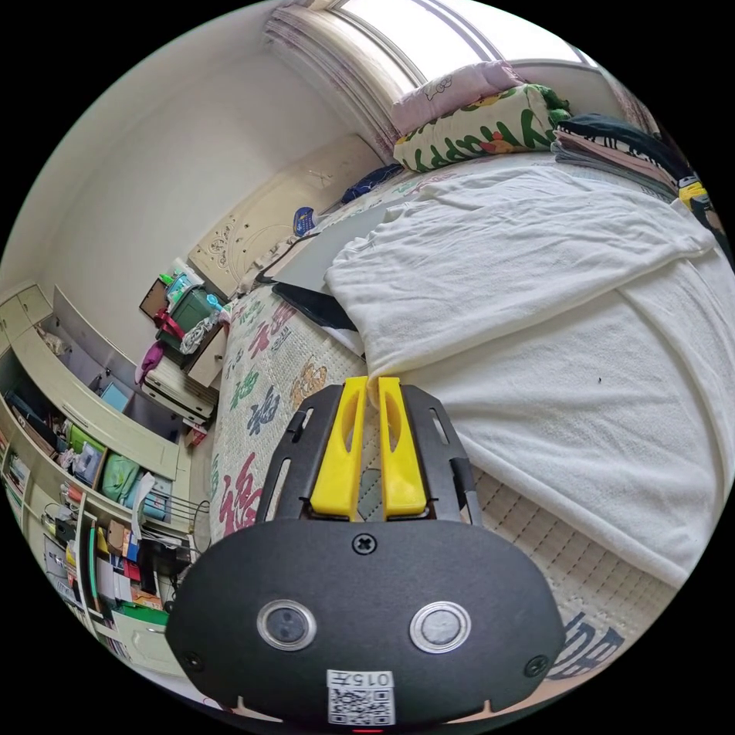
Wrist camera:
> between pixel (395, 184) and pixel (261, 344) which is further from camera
Pixel (395, 184).
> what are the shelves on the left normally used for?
They're for storing books and other household items.
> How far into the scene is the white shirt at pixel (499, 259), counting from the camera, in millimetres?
205 millimeters.
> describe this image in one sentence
A fisheye view of a bedroom where a black gripper with yellow fingers is at the edge of a white cloth spread on a bed, with folded bedding by the window and cluttered shelves on the left.
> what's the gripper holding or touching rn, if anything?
The edge of the white cloth
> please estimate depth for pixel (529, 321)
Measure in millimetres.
149 millimeters.
